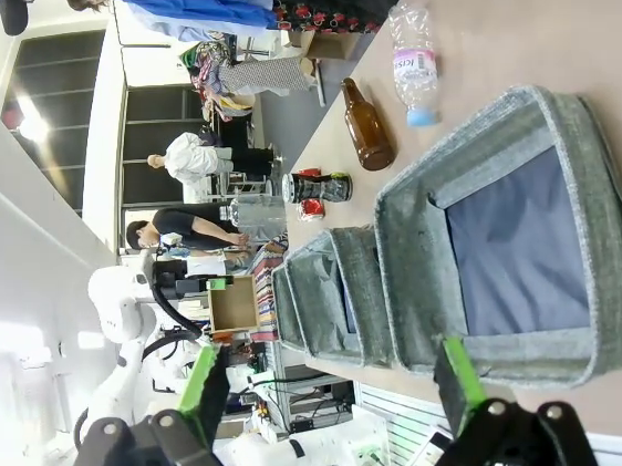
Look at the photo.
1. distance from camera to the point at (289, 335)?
The z-distance from the camera to the point at (289, 335) is 112.2cm.
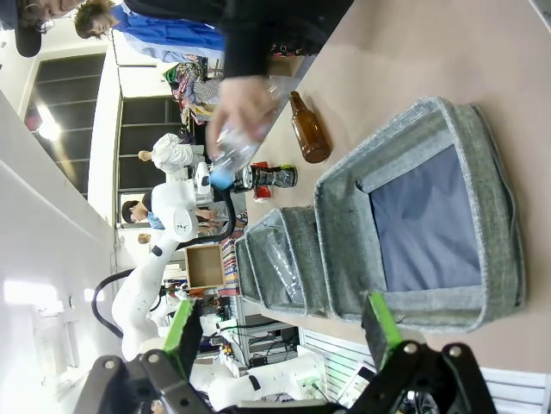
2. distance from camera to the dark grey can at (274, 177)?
The z-distance from the camera to the dark grey can at (274, 177) is 76.4cm.
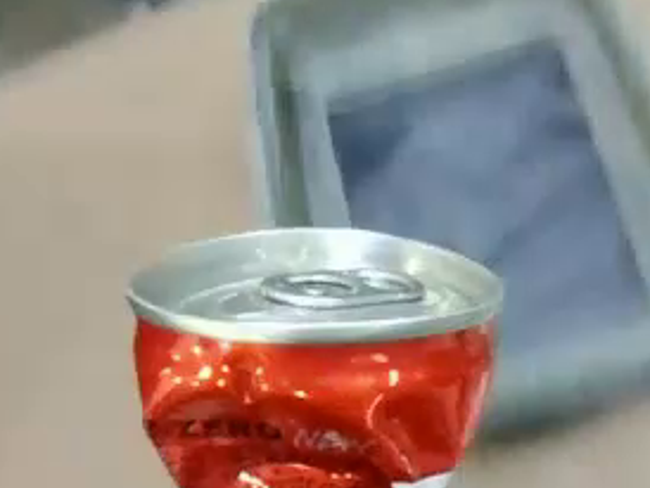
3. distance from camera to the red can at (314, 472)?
The z-distance from the camera to the red can at (314, 472) is 10.6cm.
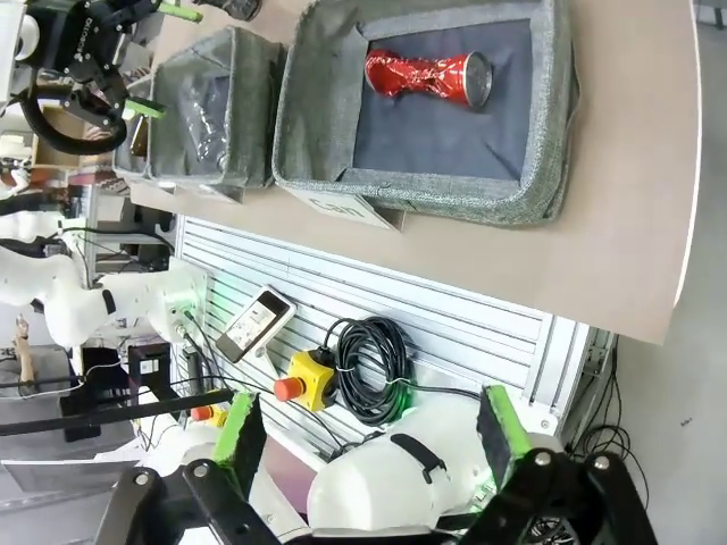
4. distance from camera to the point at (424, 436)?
The z-distance from the camera to the point at (424, 436) is 41.8cm.
